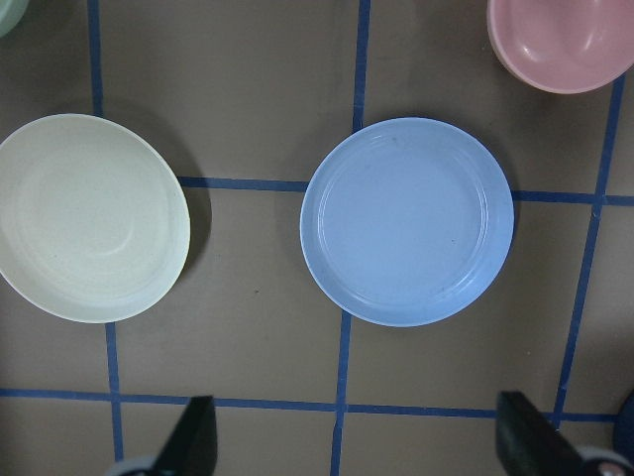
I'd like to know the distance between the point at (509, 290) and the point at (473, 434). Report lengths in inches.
7 inches
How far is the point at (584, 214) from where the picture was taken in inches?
18 inches
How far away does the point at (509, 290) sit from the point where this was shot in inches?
19 inches
